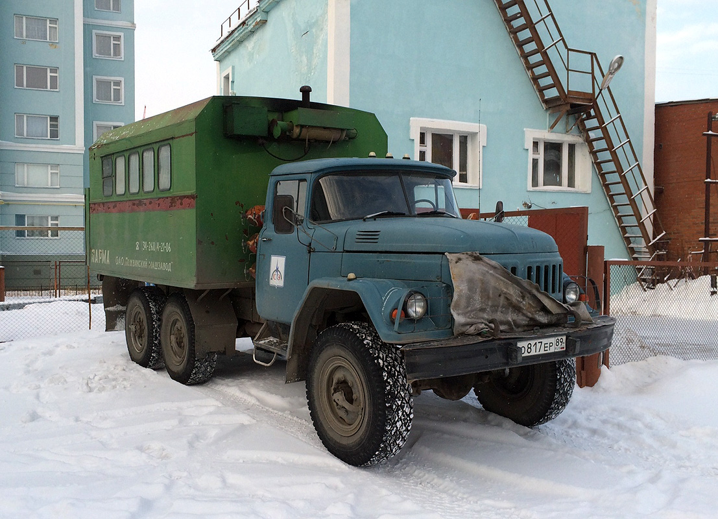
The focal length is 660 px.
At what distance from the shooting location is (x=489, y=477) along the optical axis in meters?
5.03

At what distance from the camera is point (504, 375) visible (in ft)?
20.5

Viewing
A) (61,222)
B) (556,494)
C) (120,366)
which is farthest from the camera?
(61,222)

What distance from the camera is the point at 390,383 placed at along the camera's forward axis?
191 inches

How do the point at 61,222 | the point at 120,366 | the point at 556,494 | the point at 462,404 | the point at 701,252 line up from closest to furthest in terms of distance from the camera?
1. the point at 556,494
2. the point at 462,404
3. the point at 120,366
4. the point at 701,252
5. the point at 61,222

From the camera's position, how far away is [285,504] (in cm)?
429

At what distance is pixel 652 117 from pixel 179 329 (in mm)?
14171

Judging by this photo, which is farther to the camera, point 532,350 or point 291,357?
point 291,357

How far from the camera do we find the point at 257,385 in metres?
7.68

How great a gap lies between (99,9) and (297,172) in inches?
1194

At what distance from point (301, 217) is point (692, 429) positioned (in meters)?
4.06

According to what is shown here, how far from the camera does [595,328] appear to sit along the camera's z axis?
210 inches

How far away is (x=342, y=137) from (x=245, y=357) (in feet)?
12.5

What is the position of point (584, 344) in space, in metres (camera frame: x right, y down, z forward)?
(1.78, 0.67, 5.21)

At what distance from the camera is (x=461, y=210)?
7.75 m

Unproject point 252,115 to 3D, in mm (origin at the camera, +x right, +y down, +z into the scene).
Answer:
(-1151, -1562, 7164)

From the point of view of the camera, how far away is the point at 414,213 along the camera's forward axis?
6066 millimetres

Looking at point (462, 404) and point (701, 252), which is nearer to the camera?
point (462, 404)

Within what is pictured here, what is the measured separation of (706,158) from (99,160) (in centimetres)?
1390

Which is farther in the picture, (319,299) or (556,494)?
(319,299)

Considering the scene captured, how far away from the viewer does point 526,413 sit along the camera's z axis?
6.13 metres

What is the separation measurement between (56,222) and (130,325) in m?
22.4

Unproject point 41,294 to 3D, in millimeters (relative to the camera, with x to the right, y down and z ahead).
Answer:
(-8976, 982, 18734)
